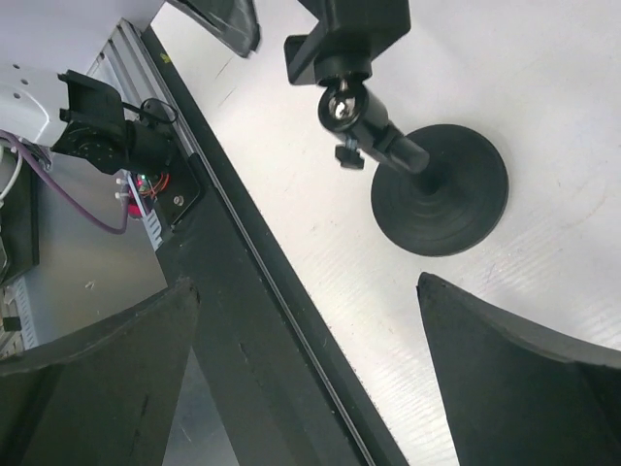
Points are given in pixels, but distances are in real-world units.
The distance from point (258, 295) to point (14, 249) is 0.588 m.
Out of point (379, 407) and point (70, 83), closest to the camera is point (379, 407).
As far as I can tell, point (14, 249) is 0.706 m from the camera.
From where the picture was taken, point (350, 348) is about 0.346 m away.
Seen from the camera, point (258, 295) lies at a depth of 0.405 m.
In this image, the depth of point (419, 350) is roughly 0.313 m.
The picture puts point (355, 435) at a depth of 0.334 m.
